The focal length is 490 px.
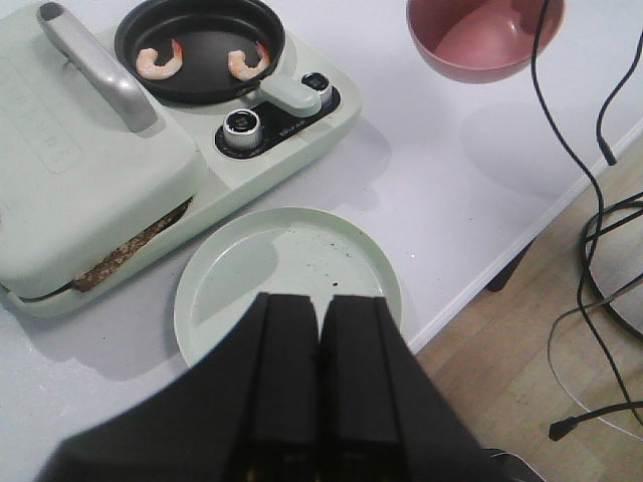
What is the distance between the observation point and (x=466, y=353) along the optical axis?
4.080 feet

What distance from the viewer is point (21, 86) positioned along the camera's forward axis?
395mm

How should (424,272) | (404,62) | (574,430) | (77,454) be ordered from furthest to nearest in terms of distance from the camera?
(574,430) → (404,62) → (424,272) → (77,454)

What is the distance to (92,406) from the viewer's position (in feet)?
1.212

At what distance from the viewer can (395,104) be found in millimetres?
564

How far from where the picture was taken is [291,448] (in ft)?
0.229

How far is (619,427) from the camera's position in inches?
46.29

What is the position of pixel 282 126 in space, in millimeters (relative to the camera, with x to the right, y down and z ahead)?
(-36, -85, 453)

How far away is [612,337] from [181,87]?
1.291 m

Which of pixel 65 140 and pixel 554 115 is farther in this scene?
pixel 554 115

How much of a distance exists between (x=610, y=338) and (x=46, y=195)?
138.2cm

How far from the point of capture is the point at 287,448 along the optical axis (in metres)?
0.070

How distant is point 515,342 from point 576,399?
0.595 ft

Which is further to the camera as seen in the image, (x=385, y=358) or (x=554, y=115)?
(x=554, y=115)

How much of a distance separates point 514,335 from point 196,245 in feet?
3.522

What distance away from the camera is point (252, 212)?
0.447 m

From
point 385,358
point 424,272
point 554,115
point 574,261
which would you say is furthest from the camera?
point 574,261

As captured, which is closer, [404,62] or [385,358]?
[385,358]

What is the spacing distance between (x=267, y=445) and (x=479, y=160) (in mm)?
497

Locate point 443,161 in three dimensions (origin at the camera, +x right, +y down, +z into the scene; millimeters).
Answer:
(128, -61, 522)

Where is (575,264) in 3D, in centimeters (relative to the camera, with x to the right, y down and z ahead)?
(72.3, 13.1, 142.1)

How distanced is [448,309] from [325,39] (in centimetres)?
37.8

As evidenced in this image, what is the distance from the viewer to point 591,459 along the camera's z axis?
113.0 centimetres
